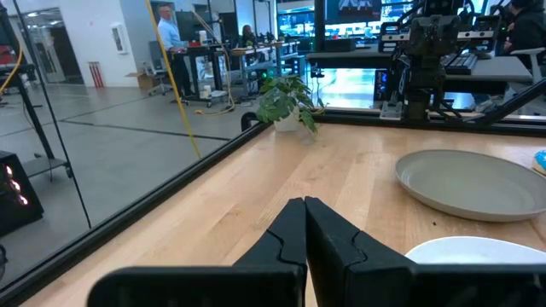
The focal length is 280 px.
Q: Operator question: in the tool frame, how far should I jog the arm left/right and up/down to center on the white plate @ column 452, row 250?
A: Right 17.6 centimetres, then down 13.6 centimetres
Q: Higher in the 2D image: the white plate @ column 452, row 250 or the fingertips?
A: The fingertips
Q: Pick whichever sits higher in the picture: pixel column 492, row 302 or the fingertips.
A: The fingertips
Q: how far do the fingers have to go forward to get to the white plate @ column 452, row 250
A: 14.1 centimetres
